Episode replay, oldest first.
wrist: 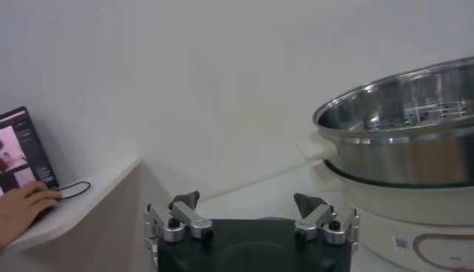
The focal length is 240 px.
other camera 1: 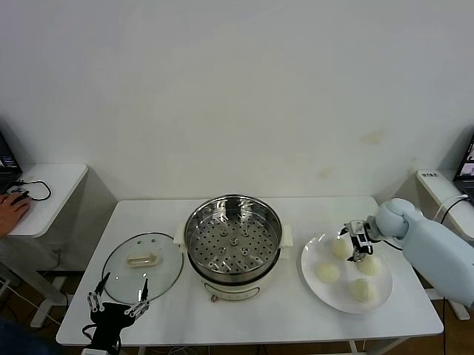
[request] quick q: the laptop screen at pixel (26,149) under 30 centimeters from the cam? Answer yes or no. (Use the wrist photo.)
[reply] no
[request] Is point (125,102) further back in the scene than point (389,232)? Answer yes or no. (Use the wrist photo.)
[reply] yes
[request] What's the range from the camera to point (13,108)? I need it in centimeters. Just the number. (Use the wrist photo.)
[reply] 70.9
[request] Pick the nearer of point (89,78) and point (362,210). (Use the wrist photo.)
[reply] point (362,210)
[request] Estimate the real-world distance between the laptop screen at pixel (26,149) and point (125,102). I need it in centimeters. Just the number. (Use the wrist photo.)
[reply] 31.8
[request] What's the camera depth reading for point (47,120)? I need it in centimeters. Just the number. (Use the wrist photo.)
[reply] 71.9
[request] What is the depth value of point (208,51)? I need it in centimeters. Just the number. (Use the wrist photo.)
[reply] 66.9
